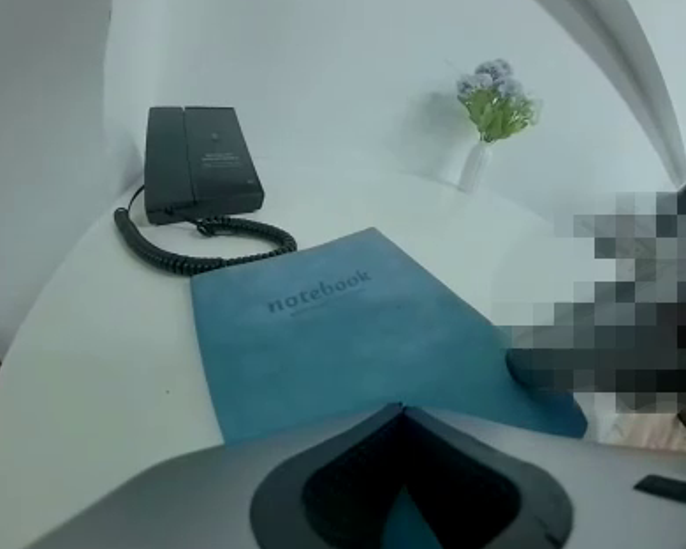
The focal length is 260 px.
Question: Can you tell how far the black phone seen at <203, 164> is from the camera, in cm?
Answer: 27.1

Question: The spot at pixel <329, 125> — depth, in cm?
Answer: 49.1

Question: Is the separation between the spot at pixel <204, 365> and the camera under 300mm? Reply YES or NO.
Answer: YES

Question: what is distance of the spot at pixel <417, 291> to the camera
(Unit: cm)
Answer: 16.8

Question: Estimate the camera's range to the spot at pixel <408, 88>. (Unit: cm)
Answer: 47.8

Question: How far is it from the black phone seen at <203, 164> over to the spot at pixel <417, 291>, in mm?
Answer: 260

